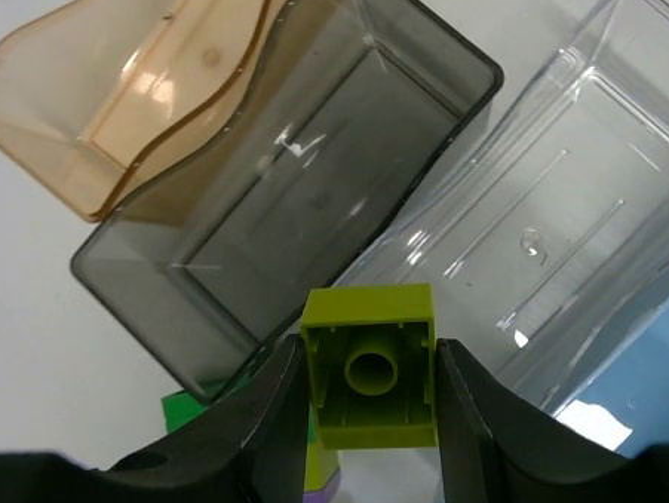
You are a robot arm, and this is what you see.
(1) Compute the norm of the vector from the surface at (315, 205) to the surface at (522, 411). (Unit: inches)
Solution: They're about 7.6 in apart.
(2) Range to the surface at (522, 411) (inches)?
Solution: That's 3.6 in.
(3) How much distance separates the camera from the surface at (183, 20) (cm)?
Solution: The camera is 29.5 cm from the surface at (183, 20).
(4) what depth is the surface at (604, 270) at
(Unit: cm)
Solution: 24.1 cm, roughly.
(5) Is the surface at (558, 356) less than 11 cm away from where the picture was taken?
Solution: no
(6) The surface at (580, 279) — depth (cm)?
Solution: 24.3 cm from the camera.
